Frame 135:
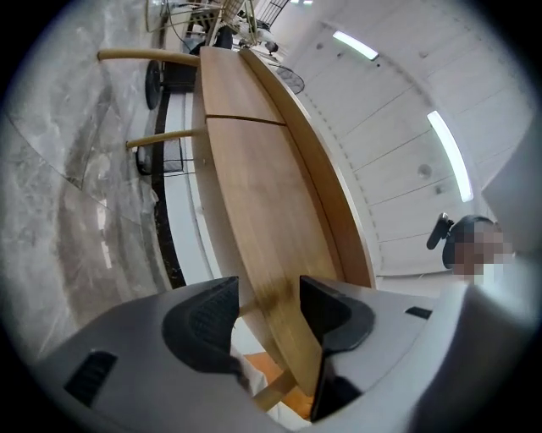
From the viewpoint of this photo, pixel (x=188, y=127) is 0.91m away.
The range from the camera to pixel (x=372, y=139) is 1.72m.
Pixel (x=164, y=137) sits 0.41m from the camera.
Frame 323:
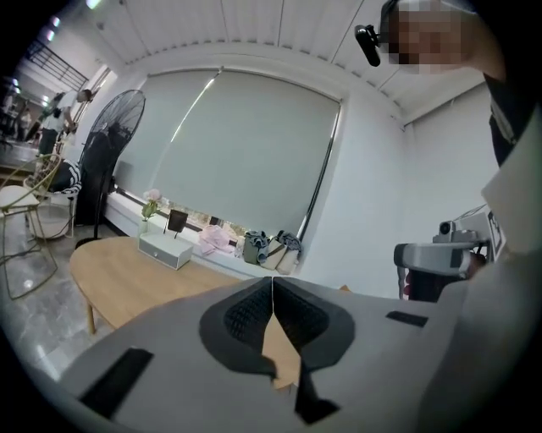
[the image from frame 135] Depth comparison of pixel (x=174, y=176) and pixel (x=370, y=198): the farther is pixel (x=370, y=198).
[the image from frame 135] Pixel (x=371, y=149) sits 1.79m from the camera.
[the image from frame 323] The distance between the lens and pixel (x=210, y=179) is 1.20m.
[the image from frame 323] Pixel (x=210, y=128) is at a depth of 1.17m.
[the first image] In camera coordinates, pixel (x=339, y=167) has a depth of 2.14m.
